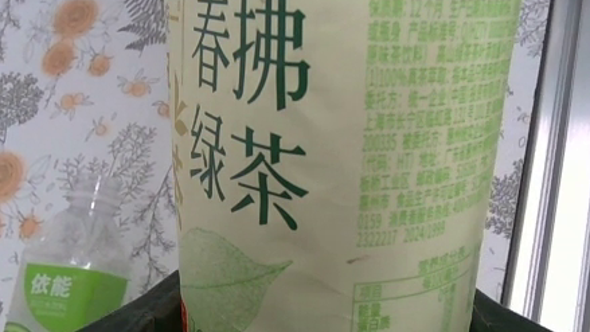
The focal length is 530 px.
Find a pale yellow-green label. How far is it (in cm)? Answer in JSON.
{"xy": [342, 18], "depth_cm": 6.0}
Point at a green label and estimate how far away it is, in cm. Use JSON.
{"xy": [67, 297], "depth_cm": 31.0}
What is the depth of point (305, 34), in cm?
6.2
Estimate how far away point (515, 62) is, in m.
0.366
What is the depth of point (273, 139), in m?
0.068
